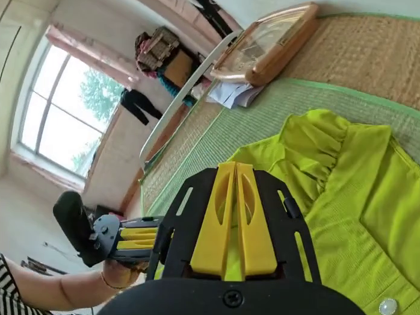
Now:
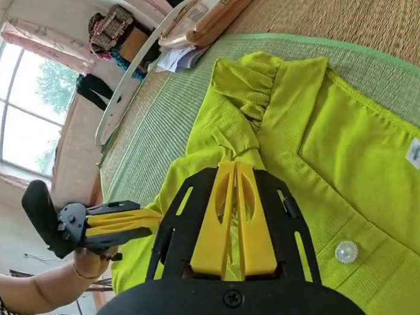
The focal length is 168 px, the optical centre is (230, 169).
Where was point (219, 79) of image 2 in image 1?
[288, 135]
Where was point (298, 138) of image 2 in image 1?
[361, 205]
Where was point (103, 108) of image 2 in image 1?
[145, 123]
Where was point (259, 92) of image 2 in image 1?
[327, 154]
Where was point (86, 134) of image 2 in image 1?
[125, 146]
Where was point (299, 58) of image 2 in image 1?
[362, 117]
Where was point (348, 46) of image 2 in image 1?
[407, 111]
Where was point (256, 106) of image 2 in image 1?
[321, 167]
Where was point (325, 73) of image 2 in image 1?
[388, 142]
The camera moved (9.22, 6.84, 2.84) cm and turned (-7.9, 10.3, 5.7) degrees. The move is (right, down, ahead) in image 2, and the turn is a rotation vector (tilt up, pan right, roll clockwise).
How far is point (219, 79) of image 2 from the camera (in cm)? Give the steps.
In image 1: (288, 135)
Lens distortion: too large to triangulate
Depth ≈ 37.9 cm
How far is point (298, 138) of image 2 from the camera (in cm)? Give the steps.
In image 1: (361, 205)
Lens distortion: too large to triangulate
Depth ≈ 31.3 cm
